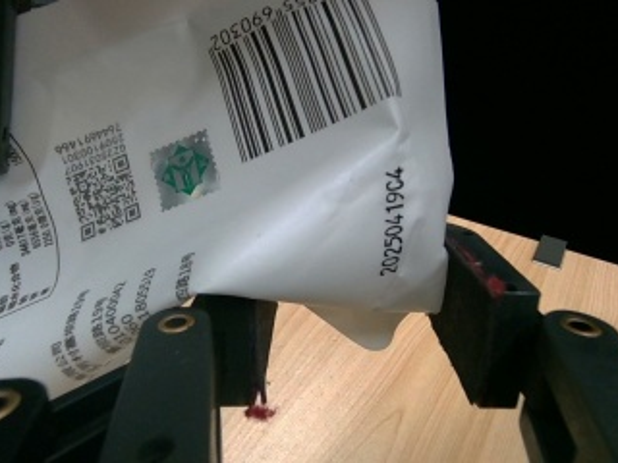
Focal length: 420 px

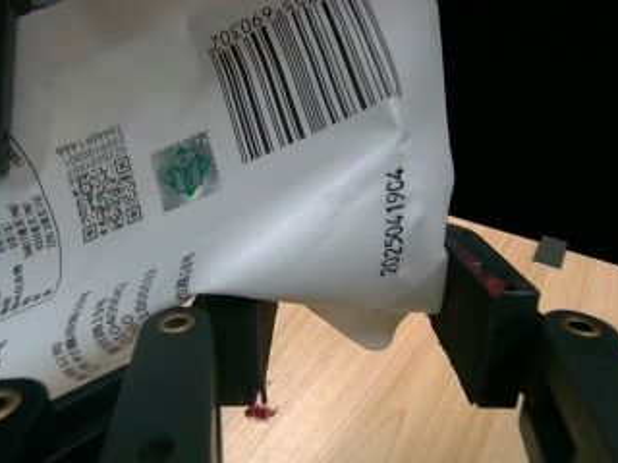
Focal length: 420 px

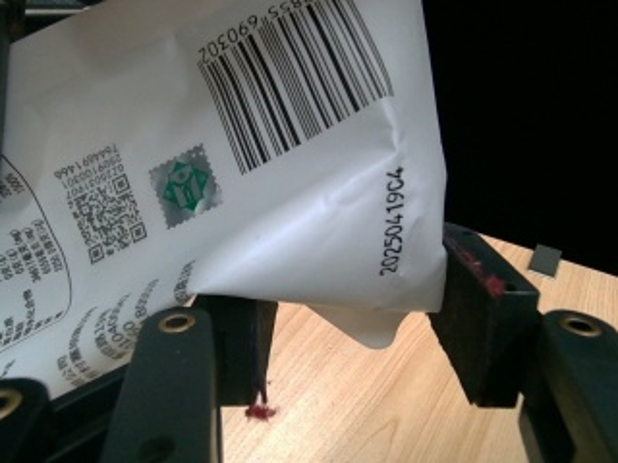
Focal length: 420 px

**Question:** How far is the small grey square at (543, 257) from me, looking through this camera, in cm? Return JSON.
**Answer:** {"estimate_cm": 35.3}

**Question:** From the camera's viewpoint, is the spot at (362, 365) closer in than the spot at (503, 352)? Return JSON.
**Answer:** {"estimate": false}

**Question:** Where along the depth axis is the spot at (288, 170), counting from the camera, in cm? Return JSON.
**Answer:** {"estimate_cm": 7.3}

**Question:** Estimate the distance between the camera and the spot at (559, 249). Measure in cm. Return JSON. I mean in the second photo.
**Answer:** {"estimate_cm": 34.7}

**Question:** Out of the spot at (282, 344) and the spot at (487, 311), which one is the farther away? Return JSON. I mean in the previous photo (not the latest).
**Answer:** {"estimate": "spot at (282, 344)"}

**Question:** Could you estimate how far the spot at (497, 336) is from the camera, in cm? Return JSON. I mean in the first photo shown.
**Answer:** {"estimate_cm": 7.0}

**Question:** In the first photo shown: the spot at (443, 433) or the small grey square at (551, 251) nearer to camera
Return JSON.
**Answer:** {"estimate": "spot at (443, 433)"}

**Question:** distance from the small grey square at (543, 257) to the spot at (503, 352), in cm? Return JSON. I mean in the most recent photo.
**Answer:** {"estimate_cm": 32.6}

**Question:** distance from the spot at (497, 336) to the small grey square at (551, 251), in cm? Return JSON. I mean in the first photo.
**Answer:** {"estimate_cm": 32.3}

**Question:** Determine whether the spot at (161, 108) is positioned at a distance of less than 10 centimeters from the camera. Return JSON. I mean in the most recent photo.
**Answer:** {"estimate": true}

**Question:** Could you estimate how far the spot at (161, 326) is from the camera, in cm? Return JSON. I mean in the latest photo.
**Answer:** {"estimate_cm": 6.7}

